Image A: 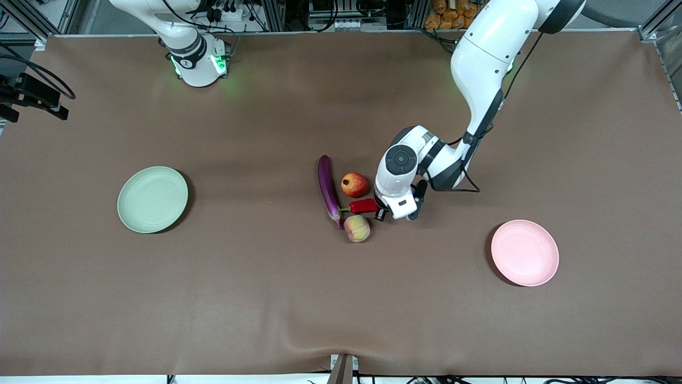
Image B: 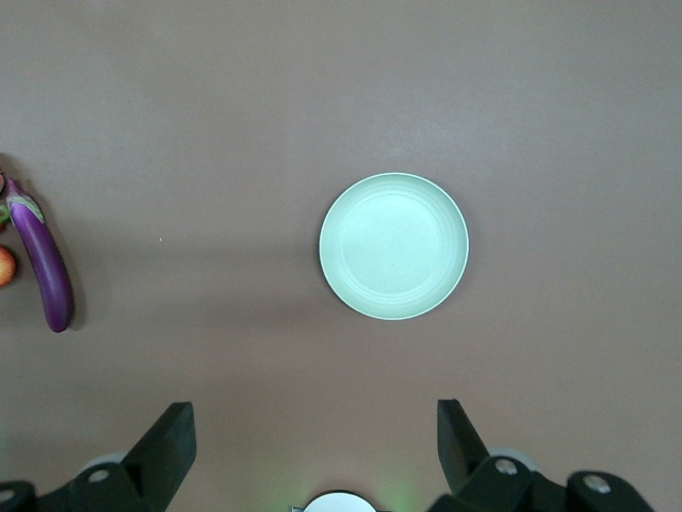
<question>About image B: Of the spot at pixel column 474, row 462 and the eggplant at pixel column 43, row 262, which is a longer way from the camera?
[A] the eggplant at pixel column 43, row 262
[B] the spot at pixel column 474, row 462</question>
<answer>[A] the eggplant at pixel column 43, row 262</answer>
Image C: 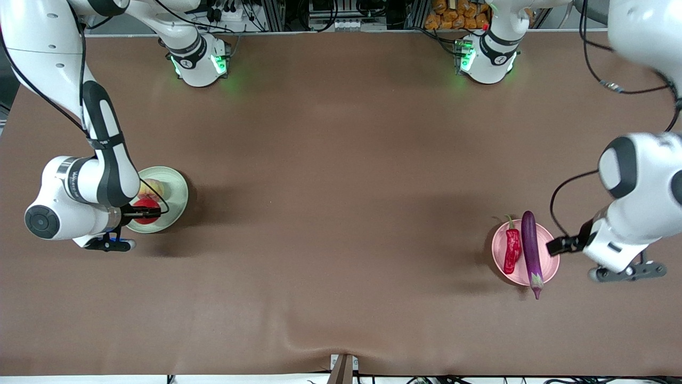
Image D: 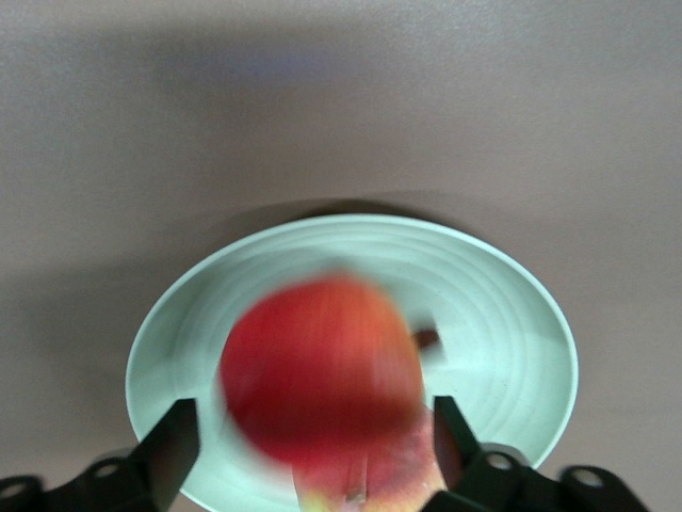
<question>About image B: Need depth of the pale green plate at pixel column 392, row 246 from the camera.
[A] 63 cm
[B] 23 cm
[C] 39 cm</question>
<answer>[A] 63 cm</answer>
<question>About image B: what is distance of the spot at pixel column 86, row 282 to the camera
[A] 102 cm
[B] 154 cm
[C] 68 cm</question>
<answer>[C] 68 cm</answer>
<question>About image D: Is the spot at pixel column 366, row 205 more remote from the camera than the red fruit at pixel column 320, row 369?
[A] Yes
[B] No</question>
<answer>[A] Yes</answer>
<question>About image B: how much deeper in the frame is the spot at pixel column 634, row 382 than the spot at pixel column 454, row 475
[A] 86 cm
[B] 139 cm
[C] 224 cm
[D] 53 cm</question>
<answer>[D] 53 cm</answer>
